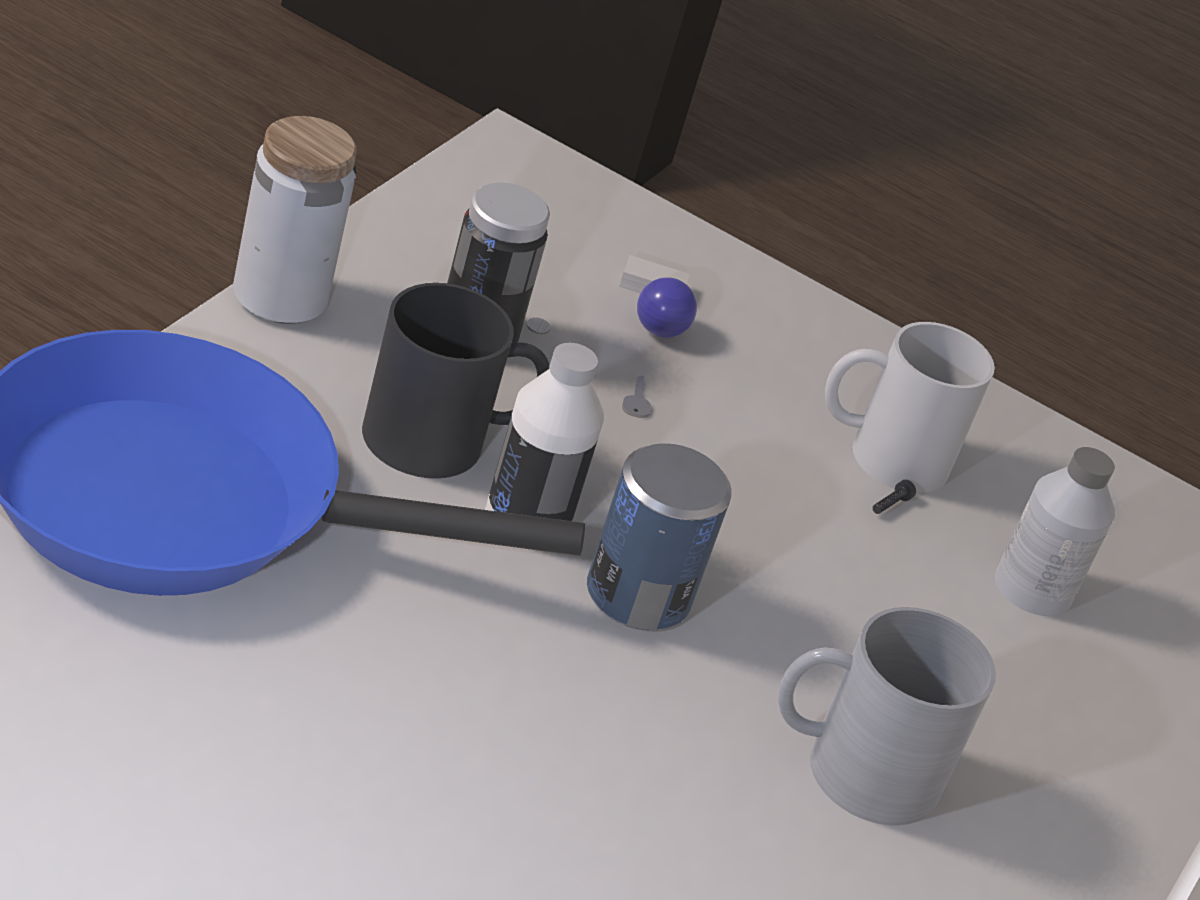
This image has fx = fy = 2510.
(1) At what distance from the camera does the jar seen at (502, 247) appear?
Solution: ~181cm
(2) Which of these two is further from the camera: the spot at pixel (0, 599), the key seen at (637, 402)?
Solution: the key seen at (637, 402)
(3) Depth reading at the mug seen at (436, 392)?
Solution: ~171cm
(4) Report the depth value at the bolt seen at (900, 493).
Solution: ~186cm
